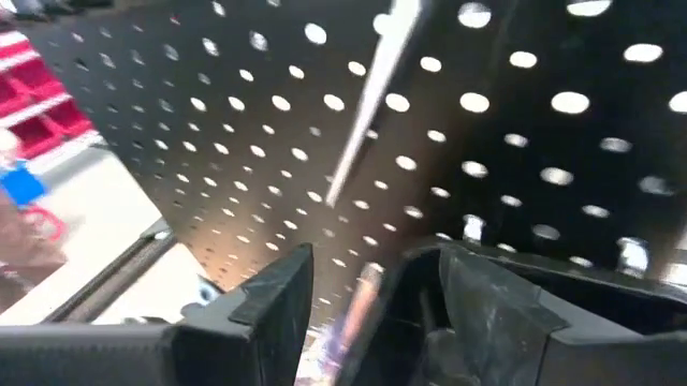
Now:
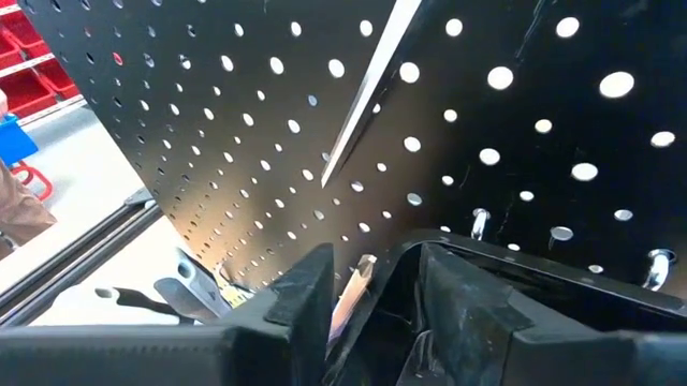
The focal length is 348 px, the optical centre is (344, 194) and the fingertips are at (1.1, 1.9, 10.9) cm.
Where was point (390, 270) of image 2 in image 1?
[397, 278]
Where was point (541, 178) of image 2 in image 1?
[524, 185]
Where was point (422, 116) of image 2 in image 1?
[413, 139]
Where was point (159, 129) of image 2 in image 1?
[175, 165]
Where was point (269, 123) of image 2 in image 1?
[277, 153]
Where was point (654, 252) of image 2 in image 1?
[622, 240]
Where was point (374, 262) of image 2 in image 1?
[381, 271]
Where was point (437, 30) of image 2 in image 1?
[416, 66]
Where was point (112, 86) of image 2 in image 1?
[131, 130]
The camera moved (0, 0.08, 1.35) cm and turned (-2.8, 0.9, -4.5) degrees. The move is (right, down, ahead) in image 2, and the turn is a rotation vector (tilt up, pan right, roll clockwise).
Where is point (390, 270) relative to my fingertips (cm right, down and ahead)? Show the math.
Match in image 1: (397, 278)
Lens distortion: small
With the camera's turn undone = (397, 278) rotated by (2.8, -0.9, 4.5) degrees = (385, 264)
Parallax in y = 264 - 270 = -6 px, too small to triangulate
Depth by eye ~ 11.5 cm
Right of the camera = (x - centre x) * depth / focal length = (390 - 344) * 11.5 / 348 = 1.5 cm
Down from the camera = (y - centre y) * depth / focal length = (270 - 194) * 11.5 / 348 = 2.5 cm
From the fingertips = (right, down, depth) - fingertips = (1.5, 2.5, 11.5) - (1.1, 1.9, 10.9) = (0.4, 0.6, 0.6) cm
Between the fingers? yes
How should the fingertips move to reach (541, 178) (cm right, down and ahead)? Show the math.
Match in image 1: (524, 185)
Lens distortion: small
With the camera's turn undone = (524, 185) rotated by (2.8, -0.9, 4.5) degrees = (518, 182)
Parallax in x = 518 - 541 = -23 px
Pixels from centre = 518 - 344 = 174 px
Depth = (focal length * move right - pixels from centre * move ahead) / parallax = (348 * 0 - 174 * 1.35) / (-23) = (0 - 234.9) / (-23) = -234.9 / (-23) = 10.2 cm
Right of the camera = (x - centre x) * depth / focal length = (541 - 344) * 10.2 / 348 = 5.8 cm
Down from the camera = (y - centre y) * depth / focal length = (178 - 194) * 10.2 / 348 = -0.5 cm
From the fingertips = (right, down, depth) - fingertips = (5.8, -0.5, 10.2) - (1.1, 1.9, 10.9) = (4.7, -2.4, -0.7) cm
Between the fingers? no
